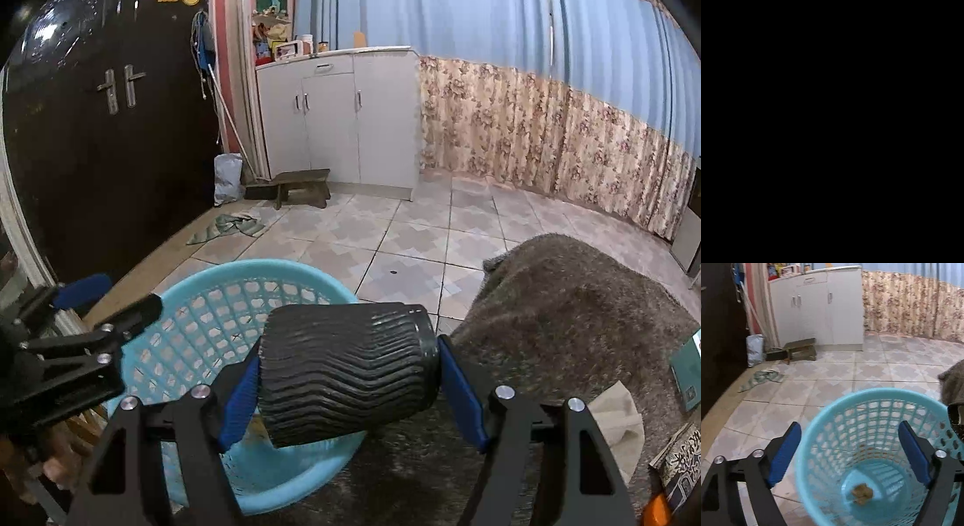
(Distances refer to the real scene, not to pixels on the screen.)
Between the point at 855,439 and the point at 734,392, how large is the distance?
1.36 metres

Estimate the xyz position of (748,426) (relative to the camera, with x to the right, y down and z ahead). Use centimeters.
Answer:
(-57.9, 22.2, 89.7)

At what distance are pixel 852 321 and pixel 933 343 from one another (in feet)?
4.16

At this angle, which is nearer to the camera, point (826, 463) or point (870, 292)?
point (826, 463)

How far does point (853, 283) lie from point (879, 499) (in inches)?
61.38

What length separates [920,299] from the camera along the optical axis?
150.2cm

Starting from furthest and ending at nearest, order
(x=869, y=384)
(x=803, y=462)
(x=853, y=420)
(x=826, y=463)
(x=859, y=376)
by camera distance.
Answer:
(x=859, y=376)
(x=869, y=384)
(x=853, y=420)
(x=826, y=463)
(x=803, y=462)

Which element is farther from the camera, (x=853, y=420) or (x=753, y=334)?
(x=753, y=334)

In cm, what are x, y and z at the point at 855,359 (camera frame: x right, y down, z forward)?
(22.5, -34.8, 144.6)

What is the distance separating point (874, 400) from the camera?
26.2 cm

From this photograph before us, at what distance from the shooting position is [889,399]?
258mm

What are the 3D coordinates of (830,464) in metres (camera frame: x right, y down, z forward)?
(-0.007, 0.133, 0.263)

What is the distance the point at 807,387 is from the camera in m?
1.17

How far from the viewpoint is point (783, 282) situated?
1197 mm

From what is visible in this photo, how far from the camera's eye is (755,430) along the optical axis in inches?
34.12

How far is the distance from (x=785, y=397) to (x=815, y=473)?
3.147 ft

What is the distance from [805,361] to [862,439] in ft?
4.35

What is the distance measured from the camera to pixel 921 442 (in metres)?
0.08

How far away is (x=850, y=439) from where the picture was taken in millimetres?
299

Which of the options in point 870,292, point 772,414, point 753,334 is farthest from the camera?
point 870,292

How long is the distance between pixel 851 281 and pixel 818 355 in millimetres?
853

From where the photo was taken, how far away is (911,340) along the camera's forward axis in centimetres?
177.2

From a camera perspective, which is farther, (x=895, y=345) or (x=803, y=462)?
(x=895, y=345)
